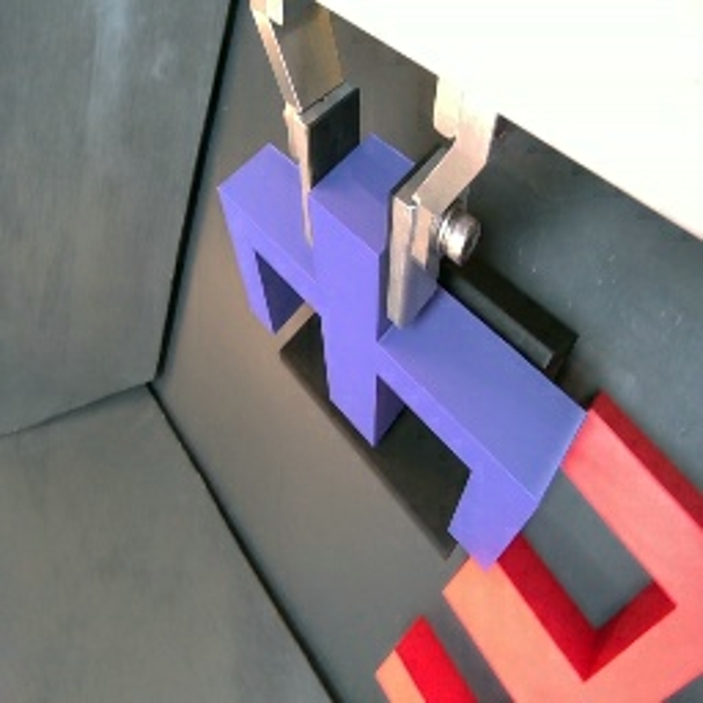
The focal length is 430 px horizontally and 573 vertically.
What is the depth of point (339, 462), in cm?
27.2
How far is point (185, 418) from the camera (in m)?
0.380
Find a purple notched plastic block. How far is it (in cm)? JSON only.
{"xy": [506, 421], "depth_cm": 13.6}
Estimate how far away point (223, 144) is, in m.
0.315
